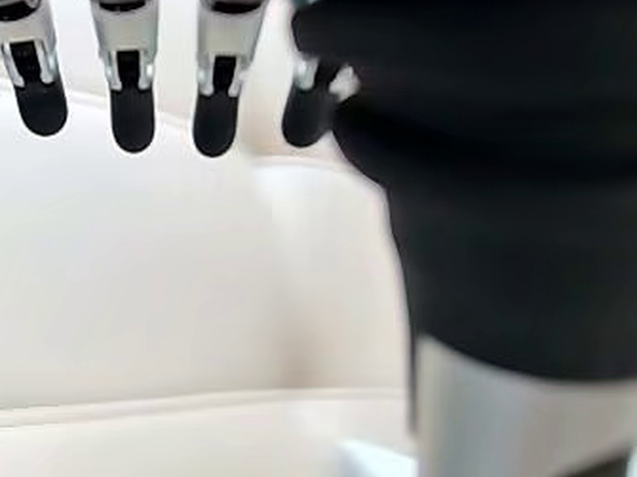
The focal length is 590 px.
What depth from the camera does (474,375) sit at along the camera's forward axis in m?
0.08

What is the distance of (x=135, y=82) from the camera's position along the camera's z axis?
15.9 cm

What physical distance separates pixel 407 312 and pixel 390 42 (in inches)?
1.43

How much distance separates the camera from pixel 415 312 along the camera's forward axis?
81 millimetres

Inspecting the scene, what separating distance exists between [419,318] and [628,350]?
2.3 cm

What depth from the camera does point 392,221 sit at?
0.08m

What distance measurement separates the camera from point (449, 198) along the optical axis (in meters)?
0.07

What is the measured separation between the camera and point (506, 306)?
7.1cm

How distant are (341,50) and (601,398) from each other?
0.164 ft

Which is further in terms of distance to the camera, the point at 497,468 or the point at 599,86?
the point at 497,468

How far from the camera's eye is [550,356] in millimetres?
72

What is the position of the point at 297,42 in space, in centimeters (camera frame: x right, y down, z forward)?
(-0.3, -2.5, 7.6)

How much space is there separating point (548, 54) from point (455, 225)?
2.0 cm

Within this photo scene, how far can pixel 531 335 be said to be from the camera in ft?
0.23

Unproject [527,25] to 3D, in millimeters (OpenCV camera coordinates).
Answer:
(18, -19, 57)

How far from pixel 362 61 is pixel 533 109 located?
0.062 ft

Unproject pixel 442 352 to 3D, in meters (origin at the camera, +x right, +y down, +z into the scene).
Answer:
(0.015, 0.015, 0.080)

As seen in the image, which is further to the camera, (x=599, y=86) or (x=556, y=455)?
(x=556, y=455)

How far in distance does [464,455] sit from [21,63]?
138 mm

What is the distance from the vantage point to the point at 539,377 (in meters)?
0.07
